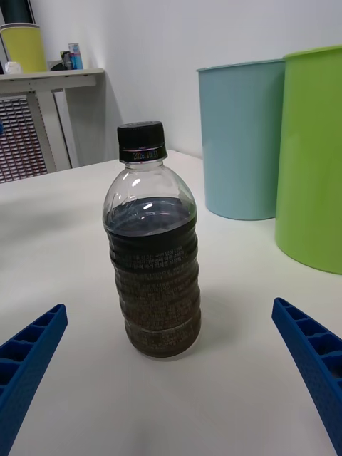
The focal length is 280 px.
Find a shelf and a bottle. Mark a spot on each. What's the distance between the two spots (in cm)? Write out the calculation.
Shelf: at (50, 78), depth ≈ 130.5 cm
Bottle: at (152, 246), depth ≈ 18.2 cm
Difference in the image plane ≈ 90.8 cm
Depth difference = 130.5 - 18.2 = 112.3 cm
Distance = sqrt(difference in the image plane^2 + depth difference^2) = sqrt(90.8^2 + 112.3^2) = 144.4 cm
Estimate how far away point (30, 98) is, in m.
2.163
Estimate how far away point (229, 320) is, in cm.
26.5
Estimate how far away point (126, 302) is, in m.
0.215
